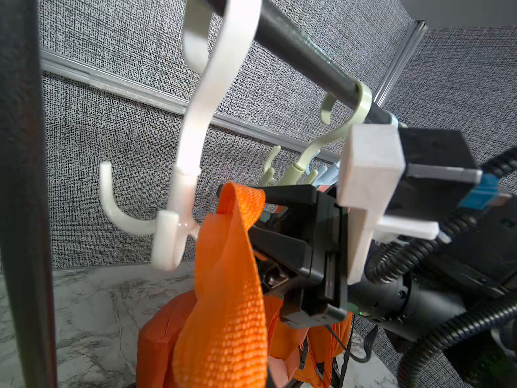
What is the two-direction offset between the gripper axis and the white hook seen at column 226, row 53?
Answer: Left 0.1 centimeters; up 9.6 centimeters.
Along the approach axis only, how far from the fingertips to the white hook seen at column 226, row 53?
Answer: 2.3 centimeters.
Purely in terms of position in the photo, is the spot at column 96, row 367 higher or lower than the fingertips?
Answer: Lower.
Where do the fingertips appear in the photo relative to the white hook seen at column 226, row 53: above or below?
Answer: Below.
